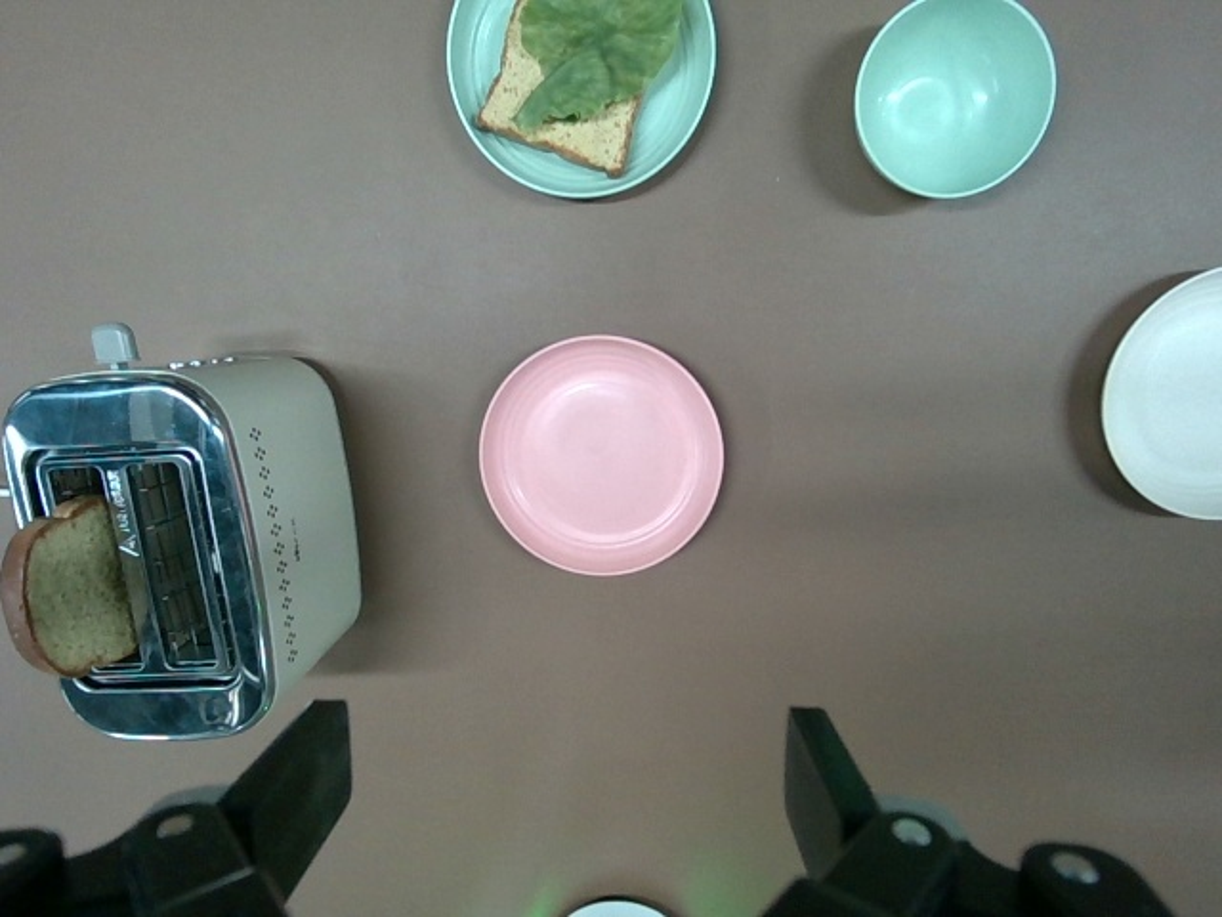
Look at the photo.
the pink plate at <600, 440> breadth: 200 millimeters
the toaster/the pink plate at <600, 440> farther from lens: the pink plate
